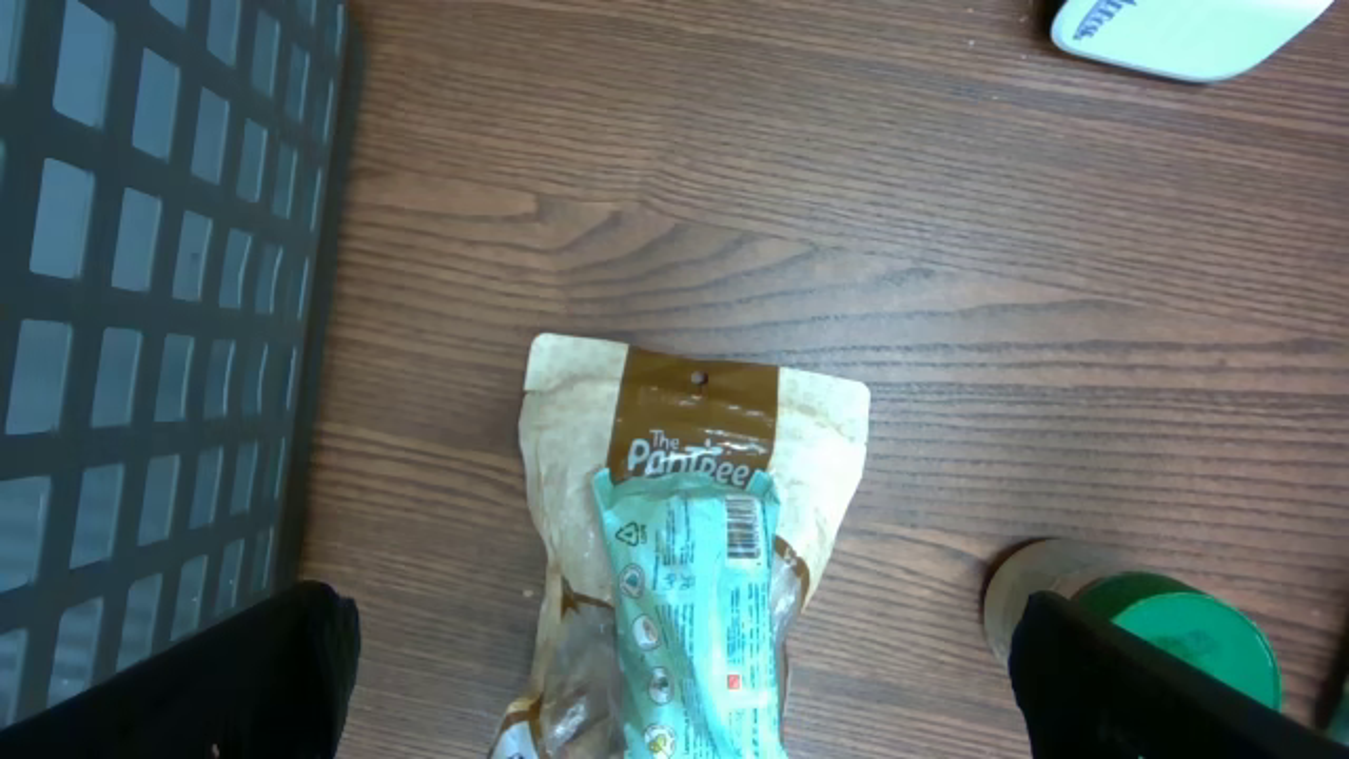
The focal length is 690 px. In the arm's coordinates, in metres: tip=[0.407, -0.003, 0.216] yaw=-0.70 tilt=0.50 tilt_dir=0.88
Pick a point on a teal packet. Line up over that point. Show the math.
Teal packet: pixel (690, 528)
Going straight down, the gripper lands at: (677, 483)
Gap right in the picture ~ 0.006 m
Gap up in the picture ~ -0.016 m
Picture right, in the arm's axes = (cos(yaw), sin(yaw)) = (cos(-0.70), sin(-0.70)) = (0.765, -0.644)
Picture up, in the arm's axes = (-sin(yaw), cos(yaw)) = (0.644, 0.765)
Move = gap right * picture right + gap up * picture up = 0.006 * (0.765, -0.644) + (-0.016) * (0.644, 0.765) = (-0.006, -0.016) m
Target = tip + move = (0.407, -0.003) + (-0.006, -0.016) = (0.401, -0.019) m
Distance to move = sqrt((-0.006)**2 + (-0.016)**2) = 0.017 m
Lined up already (within 0.02 m)? 0.017 < 0.02, so yes
